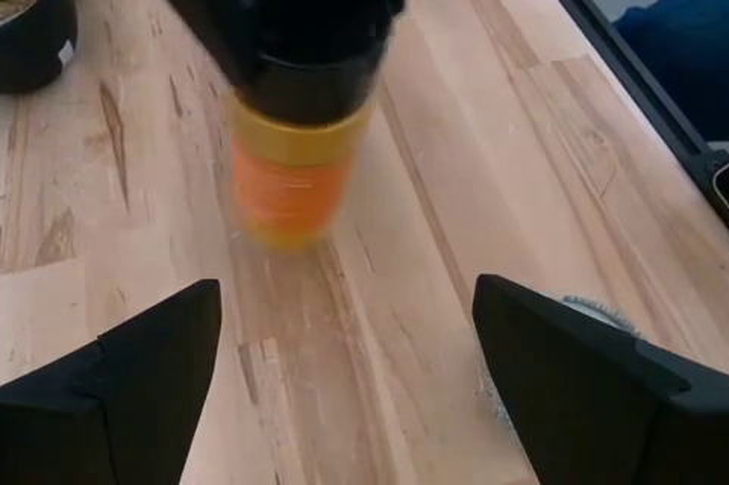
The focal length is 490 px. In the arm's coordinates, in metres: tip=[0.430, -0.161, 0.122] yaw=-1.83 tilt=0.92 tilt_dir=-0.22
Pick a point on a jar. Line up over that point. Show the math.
Jar: at (296, 167)
Going straight down, the gripper lands at: (346, 412)
Error right in the picture ~ -0.014 m
Error up in the picture ~ 0.054 m
Picture right, in the arm's axes = (cos(yaw), sin(yaw)) = (cos(-1.83), sin(-1.83)) = (-0.256, -0.967)
Picture up, in the arm's axes = (-sin(yaw), cos(yaw)) = (0.967, -0.256)
Move = error right * picture right + error up * picture up = -0.014 * (-0.256, -0.967) + 0.054 * (0.967, -0.256) = (0.056, 0.000) m
Target = tip + move = (0.430, -0.161) + (0.056, 0.000) = (0.486, -0.161) m
Length of the move = sqrt(0.056**2 + 0.000**2) = 0.056 m
Lined up to begin with (within 0.02 m)? 0.056 >= 0.02, so no
